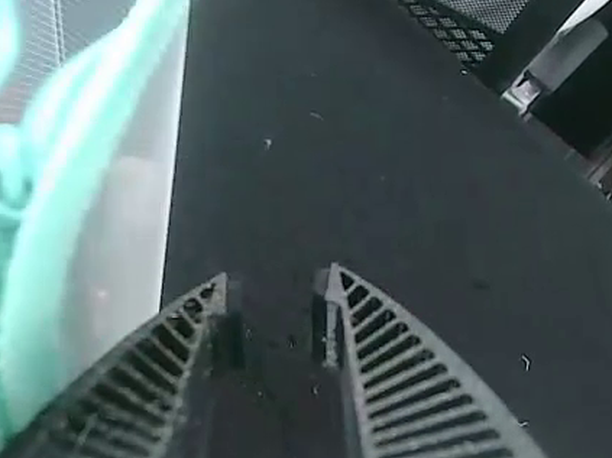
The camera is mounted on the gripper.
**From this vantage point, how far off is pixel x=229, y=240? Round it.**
12 in

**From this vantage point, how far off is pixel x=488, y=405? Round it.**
4 in

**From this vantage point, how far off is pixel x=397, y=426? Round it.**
4 in

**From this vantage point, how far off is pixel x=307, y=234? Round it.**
13 in

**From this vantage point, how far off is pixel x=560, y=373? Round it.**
13 in

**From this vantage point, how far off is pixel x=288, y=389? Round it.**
11 in

